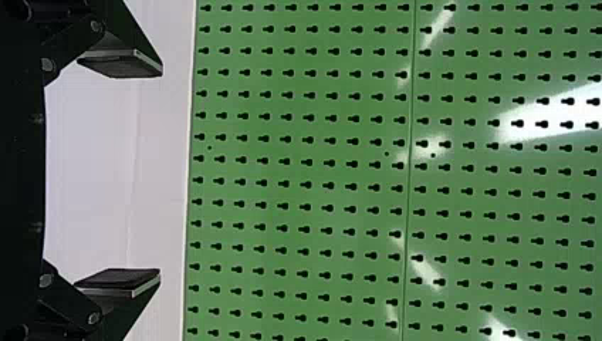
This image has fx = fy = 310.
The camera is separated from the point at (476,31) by 64.7 cm.
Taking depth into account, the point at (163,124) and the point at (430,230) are 59.0 cm apart.
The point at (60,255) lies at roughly 37.4 cm from the camera.
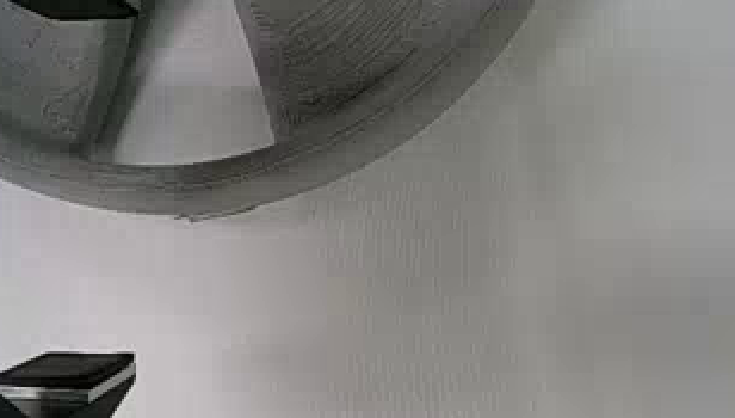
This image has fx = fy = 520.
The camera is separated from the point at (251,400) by 20.9 cm.
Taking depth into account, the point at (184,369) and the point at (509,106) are 16.8 cm apart.
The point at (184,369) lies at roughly 21.3 cm from the camera.
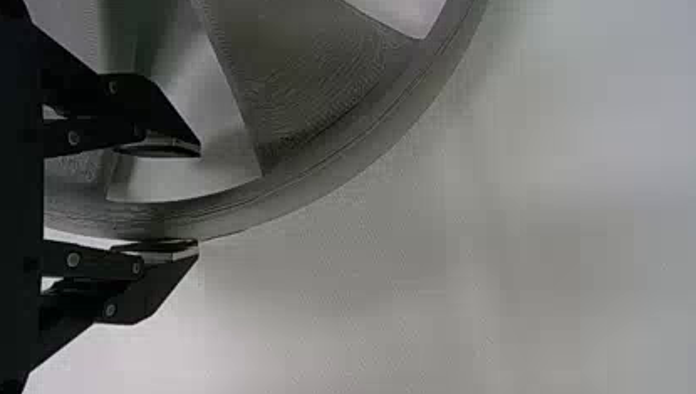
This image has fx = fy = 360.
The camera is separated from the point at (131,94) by 11.8 cm.
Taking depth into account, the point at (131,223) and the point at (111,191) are 6.3 cm apart.
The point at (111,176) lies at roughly 18.0 cm from the camera.
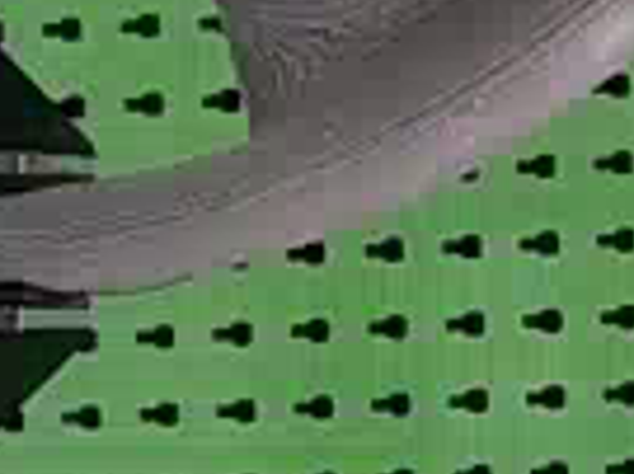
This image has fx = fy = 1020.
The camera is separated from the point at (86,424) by 69.3 cm.
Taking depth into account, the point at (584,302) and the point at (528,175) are 8.9 cm apart.
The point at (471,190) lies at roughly 64.3 cm from the camera.
